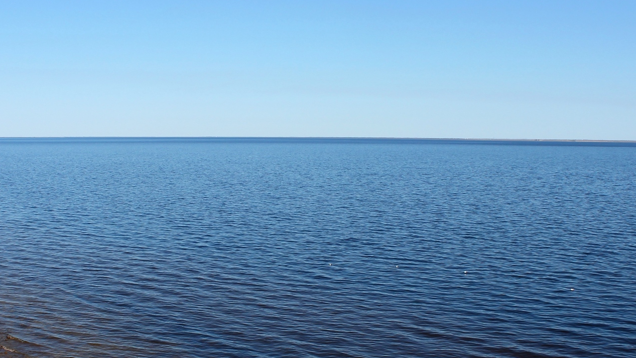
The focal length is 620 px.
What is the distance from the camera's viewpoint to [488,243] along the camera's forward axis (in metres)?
41.9

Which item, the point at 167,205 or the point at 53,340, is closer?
the point at 53,340

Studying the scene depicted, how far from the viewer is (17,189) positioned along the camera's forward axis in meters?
75.9

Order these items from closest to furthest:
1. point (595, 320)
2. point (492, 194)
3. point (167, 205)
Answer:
point (595, 320)
point (167, 205)
point (492, 194)

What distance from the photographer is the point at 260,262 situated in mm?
35038

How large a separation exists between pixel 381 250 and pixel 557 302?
12.5 metres

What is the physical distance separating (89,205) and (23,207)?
605 centimetres

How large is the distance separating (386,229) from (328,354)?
2572 centimetres

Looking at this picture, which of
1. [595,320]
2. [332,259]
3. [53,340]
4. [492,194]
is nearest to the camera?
[53,340]

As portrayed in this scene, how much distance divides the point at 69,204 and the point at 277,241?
29.2 metres

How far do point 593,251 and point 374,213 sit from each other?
19935 millimetres

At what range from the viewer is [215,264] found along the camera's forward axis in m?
34.4

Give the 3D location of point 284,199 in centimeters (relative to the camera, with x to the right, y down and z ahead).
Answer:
(-369, 226, 6669)

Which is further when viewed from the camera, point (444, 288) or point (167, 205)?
point (167, 205)

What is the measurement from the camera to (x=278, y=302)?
27424mm

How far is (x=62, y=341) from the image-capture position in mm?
21774

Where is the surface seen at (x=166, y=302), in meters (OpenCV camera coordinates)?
(-6.75, 5.50, 27.17)

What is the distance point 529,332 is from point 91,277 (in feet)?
68.2

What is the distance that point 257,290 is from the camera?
1149 inches

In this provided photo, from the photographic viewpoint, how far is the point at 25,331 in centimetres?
2274

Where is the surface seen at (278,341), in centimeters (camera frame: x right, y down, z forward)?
(-146, 598, 2266)

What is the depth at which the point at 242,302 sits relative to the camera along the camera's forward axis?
27334 mm

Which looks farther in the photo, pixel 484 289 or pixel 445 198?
pixel 445 198
